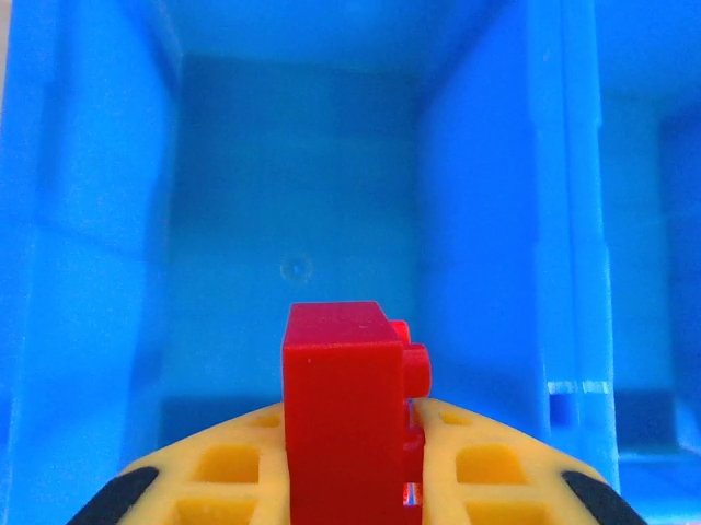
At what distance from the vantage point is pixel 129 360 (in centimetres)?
16.6

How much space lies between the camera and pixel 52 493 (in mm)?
114

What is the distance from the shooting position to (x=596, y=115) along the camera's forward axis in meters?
0.129

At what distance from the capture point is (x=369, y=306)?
92mm

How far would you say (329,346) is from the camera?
0.067 metres

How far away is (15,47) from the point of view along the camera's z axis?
10.6 centimetres

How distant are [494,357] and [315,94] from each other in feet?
0.530

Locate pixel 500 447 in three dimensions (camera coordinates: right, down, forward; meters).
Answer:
(0.024, 0.030, 0.069)

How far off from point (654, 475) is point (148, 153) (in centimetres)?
27.6

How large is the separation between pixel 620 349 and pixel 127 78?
27.6 centimetres

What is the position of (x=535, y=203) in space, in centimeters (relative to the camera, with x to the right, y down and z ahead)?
(5.4, -1.7, 12.5)

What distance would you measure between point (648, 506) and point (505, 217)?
0.470ft

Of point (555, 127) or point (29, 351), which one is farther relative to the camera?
point (555, 127)

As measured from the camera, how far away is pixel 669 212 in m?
0.251

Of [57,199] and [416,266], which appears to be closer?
[57,199]

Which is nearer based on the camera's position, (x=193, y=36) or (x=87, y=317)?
(x=87, y=317)

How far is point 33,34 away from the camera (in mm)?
108

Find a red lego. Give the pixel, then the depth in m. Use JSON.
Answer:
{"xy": [341, 405], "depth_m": 0.067}
